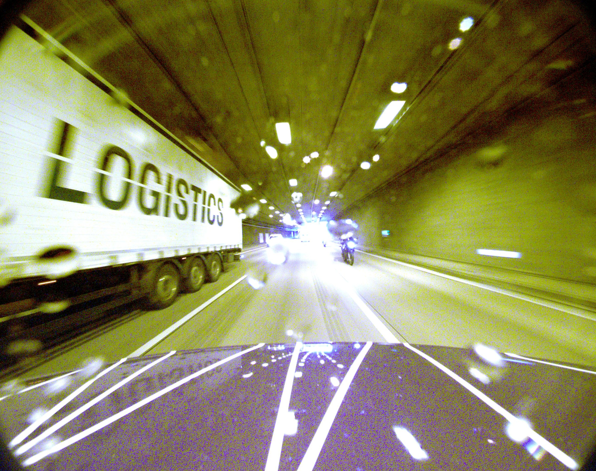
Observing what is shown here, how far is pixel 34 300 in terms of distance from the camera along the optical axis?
8.39 ft

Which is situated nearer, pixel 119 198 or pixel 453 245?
pixel 119 198

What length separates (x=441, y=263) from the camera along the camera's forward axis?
969cm

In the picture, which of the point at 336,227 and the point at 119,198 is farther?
the point at 336,227

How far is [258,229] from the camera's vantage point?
139ft

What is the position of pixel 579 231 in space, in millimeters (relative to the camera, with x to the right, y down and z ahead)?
(6431, -140, 4808)

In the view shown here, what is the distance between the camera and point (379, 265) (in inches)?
428

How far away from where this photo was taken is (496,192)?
6.74m

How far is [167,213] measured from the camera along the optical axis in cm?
463

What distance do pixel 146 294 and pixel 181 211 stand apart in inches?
81.6

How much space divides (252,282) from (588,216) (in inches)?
348

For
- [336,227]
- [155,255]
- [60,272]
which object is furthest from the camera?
[336,227]

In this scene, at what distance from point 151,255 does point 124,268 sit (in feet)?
2.11

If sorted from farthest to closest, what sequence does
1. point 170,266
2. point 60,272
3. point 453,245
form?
1. point 453,245
2. point 170,266
3. point 60,272

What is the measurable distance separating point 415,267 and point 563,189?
564 centimetres

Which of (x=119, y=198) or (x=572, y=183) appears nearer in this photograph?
(x=119, y=198)

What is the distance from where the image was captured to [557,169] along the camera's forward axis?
5.11 metres

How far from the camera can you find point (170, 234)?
15.5 ft

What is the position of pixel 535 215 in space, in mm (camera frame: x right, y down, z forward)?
(6395, -594, 5654)

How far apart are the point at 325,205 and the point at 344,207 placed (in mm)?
3926

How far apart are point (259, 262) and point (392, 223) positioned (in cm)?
951

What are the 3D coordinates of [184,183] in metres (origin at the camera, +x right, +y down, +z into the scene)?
(-2.93, -1.39, 5.35)

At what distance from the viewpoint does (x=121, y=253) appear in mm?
3440
